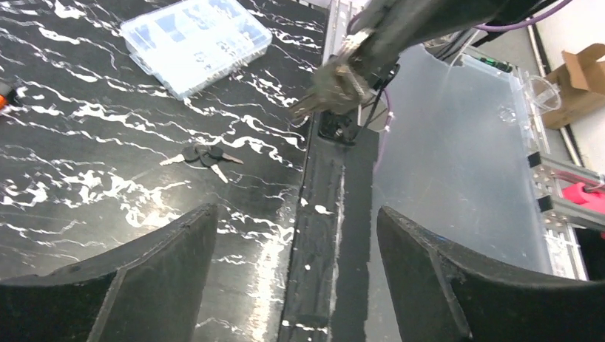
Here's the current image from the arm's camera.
### Find the distance between the point at (x=287, y=188) and the camera. In cm, please. A rough figure will do. Digits only.
48

### How far is the point at (x=208, y=72) from me, looking through this camera (cm)? A rough figure will do. Digits only.
49

### depth of the point at (x=425, y=129) relative to the point at (x=237, y=44), how much more
In cm, please. A rough figure will do. Digits only.
11

